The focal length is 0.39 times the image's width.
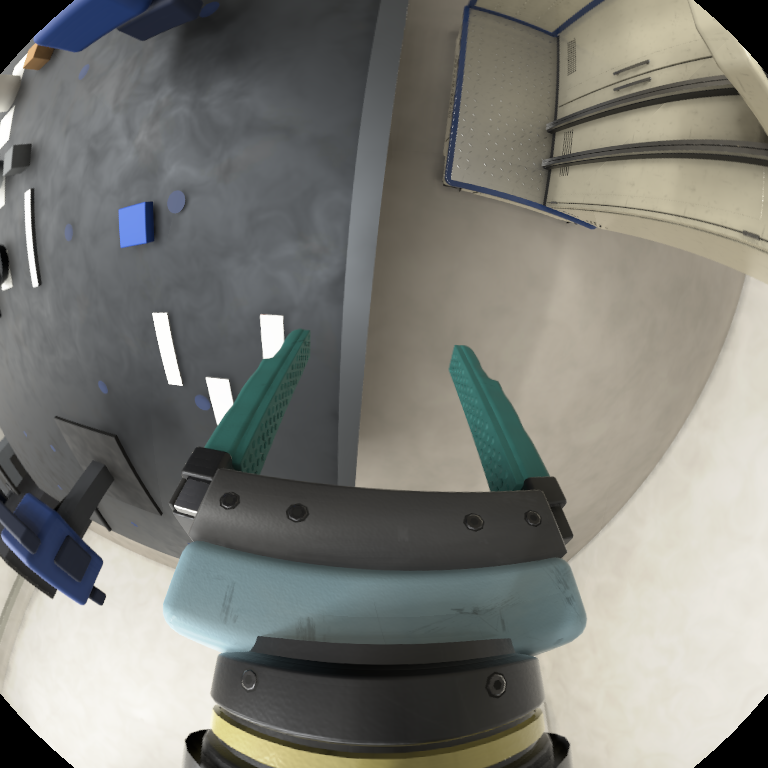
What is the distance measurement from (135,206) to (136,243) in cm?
5.0

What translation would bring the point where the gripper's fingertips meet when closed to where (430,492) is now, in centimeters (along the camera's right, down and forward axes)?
(1.2, 4.4, -10.4)

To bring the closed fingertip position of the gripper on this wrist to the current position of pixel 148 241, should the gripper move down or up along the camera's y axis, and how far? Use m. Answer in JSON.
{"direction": "up", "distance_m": 0.163}

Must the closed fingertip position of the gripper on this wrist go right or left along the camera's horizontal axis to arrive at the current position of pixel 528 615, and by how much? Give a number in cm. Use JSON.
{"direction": "right", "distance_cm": 2.7}

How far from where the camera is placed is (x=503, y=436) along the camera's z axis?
0.099 m

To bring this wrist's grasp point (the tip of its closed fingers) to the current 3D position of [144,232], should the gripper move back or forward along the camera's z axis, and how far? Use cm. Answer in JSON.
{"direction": "forward", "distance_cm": 8.8}

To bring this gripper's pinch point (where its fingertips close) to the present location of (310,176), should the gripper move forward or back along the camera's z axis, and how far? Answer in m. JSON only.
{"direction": "forward", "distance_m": 0.091}

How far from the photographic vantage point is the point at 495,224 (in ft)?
3.108

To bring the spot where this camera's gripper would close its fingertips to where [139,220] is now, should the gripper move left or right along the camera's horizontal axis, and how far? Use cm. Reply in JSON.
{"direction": "left", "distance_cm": 30.9}

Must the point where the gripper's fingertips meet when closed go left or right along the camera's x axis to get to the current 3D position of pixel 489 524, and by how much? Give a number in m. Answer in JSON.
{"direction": "right", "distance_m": 0.024}

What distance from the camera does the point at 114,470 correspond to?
518 millimetres

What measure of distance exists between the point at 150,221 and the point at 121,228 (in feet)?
0.167

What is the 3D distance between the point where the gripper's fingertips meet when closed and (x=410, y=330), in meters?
1.040

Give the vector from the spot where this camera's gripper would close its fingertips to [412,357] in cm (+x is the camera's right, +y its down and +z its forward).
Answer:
(12.2, -9.2, 108.0)

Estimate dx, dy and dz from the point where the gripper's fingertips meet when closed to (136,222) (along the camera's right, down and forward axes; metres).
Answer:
(-0.315, -0.187, 0.079)

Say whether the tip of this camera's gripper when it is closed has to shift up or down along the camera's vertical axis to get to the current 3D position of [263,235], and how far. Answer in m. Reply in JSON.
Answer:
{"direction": "up", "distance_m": 0.150}

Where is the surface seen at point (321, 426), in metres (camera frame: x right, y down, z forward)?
(-0.094, 0.064, 0.437)

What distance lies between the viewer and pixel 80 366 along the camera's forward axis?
1.221 ft

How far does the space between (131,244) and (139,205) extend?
0.177 feet

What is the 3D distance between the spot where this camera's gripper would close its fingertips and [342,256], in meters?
0.193
